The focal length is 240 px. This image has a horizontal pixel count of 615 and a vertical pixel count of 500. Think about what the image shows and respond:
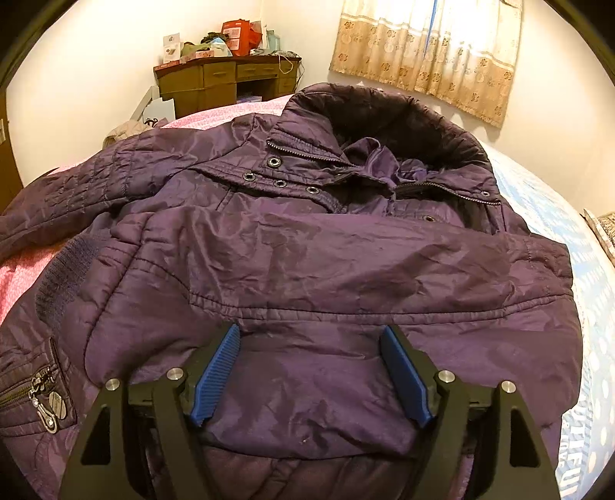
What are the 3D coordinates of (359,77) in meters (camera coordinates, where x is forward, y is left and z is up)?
(1.464, -0.406, 1.527)

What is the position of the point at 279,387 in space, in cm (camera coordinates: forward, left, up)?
(8.3, 1.2, -4.9)

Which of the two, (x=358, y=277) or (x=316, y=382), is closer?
(x=316, y=382)

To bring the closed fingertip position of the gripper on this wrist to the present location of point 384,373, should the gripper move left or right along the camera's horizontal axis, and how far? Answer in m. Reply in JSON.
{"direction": "right", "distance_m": 0.031}

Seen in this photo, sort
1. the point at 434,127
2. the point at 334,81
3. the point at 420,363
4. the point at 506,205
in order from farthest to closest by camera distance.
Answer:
the point at 334,81, the point at 434,127, the point at 506,205, the point at 420,363

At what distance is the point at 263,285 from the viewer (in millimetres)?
114

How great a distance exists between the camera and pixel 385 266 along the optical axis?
0.378ft

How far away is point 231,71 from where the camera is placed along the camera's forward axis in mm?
1076

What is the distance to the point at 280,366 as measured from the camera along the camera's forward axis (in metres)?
0.093

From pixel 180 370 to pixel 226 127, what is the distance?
278 mm

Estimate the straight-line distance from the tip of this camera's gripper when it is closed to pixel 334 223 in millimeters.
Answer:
60

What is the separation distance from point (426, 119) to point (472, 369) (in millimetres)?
293

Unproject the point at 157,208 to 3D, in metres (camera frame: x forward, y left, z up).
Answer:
(0.151, 0.118, 0.042)

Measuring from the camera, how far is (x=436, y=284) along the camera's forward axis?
0.114 m

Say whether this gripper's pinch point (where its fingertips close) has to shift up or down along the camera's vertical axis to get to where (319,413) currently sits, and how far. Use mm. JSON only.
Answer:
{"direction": "down", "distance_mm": 20}

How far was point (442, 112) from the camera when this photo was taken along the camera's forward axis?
1348 mm

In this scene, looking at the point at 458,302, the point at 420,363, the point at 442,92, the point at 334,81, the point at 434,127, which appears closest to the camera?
the point at 420,363

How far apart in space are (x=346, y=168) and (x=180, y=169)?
156 mm

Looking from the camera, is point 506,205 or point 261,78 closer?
point 506,205

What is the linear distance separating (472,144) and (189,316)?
31.1cm

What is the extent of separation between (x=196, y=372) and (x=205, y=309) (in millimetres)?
45

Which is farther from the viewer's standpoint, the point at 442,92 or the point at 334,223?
the point at 442,92

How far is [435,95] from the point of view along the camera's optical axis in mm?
1246

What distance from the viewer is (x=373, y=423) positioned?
0.229 ft

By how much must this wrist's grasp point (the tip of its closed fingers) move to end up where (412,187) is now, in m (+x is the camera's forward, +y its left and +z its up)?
(0.071, -0.096, 0.107)

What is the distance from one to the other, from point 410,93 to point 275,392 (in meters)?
2.054

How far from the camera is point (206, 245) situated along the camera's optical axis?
0.119 metres
